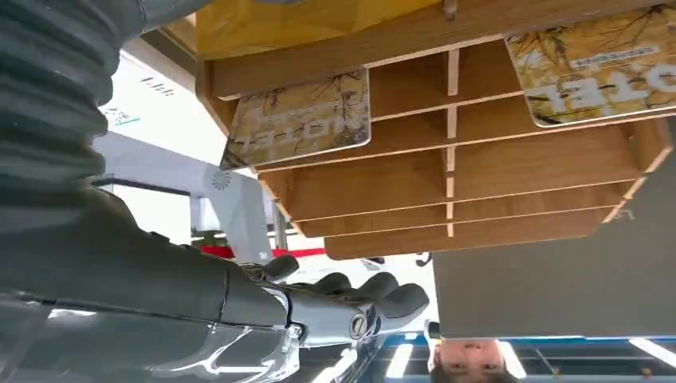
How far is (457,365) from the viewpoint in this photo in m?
0.78

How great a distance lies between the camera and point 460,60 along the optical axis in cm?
14.6

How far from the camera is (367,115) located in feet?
0.37

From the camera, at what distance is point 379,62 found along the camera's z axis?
126mm

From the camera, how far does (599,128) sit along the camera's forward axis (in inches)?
7.56
